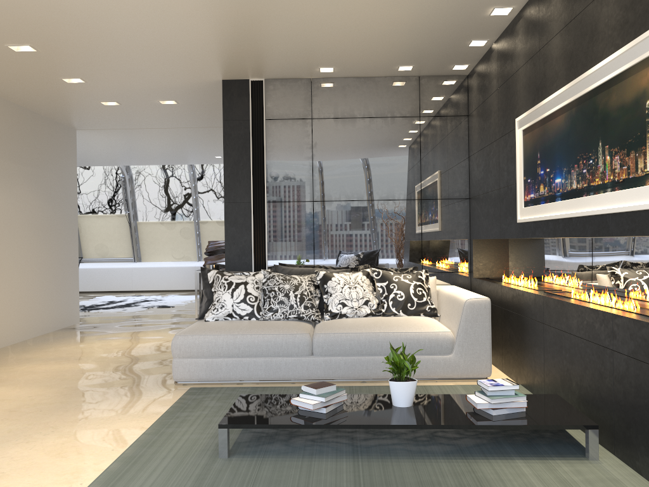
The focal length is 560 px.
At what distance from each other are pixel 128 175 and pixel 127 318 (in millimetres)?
5584

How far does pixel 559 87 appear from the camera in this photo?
3582 millimetres

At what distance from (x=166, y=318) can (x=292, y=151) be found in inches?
165

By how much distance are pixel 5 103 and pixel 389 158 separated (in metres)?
4.56

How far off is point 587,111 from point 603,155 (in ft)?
1.07

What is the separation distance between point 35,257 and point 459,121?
550 centimetres

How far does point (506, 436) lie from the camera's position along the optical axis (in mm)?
3260

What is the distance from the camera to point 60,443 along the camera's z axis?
3298 millimetres

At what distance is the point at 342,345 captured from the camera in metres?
4.57

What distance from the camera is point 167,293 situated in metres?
13.4

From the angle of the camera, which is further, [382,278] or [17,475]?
[382,278]

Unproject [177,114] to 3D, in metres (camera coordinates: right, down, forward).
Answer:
(-1.98, -1.73, 7.54)

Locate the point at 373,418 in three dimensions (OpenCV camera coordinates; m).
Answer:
(0.27, 0.95, 3.07)

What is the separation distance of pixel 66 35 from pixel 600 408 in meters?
4.77

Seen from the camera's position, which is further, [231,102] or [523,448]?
[231,102]

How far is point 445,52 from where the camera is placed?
17.1 ft

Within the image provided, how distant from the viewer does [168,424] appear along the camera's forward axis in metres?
3.58

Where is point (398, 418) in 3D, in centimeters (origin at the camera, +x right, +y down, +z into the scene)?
(40, 95, 306)

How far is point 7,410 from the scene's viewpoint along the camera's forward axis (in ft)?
13.1

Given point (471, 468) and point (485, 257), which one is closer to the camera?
point (471, 468)

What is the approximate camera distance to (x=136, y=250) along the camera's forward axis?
1391 cm

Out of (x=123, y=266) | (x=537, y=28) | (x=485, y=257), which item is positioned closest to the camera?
(x=537, y=28)

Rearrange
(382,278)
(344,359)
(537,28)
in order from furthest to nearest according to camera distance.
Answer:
1. (382,278)
2. (344,359)
3. (537,28)
